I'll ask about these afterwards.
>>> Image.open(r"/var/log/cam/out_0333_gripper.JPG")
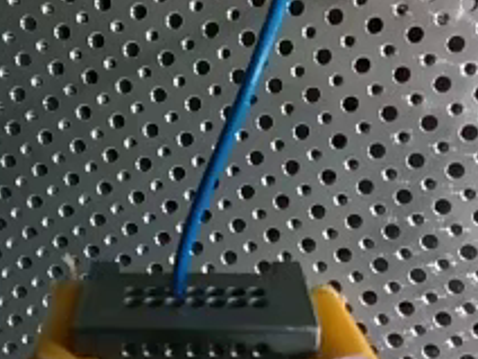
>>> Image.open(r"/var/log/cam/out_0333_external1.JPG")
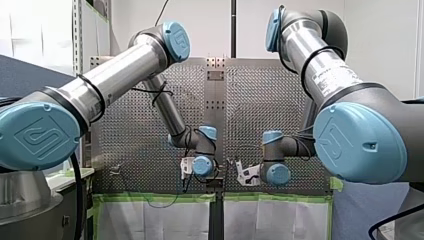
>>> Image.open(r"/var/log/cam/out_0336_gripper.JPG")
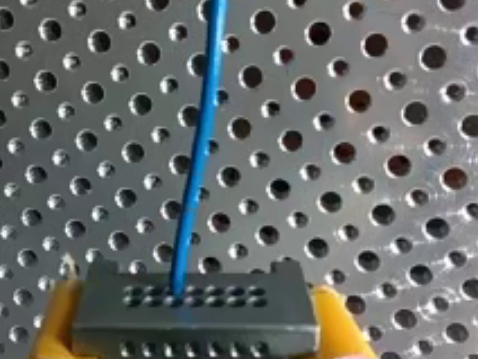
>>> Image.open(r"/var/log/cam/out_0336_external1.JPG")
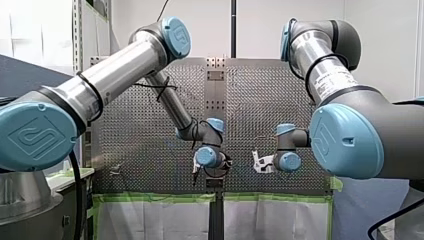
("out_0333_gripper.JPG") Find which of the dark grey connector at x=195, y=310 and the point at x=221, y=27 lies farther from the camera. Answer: The point at x=221, y=27.
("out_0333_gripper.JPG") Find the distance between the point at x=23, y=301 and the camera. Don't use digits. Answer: Four hundred ten millimetres.
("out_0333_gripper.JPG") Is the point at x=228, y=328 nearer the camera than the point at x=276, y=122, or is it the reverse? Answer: The point at x=228, y=328.
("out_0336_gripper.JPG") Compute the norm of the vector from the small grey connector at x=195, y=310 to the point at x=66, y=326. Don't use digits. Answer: Twenty-four millimetres.
